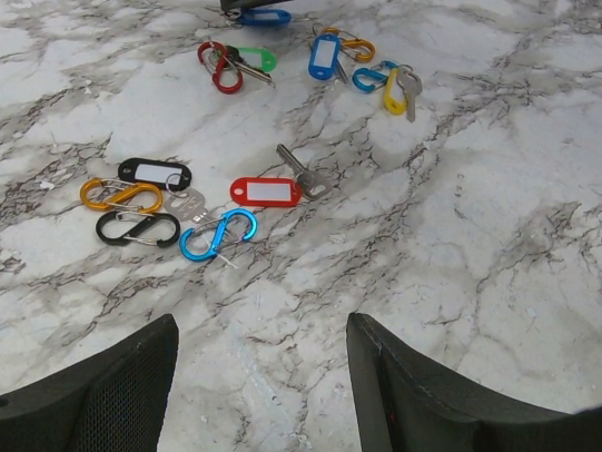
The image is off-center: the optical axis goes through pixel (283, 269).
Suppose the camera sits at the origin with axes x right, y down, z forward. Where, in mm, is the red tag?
(-24, -53, 298)
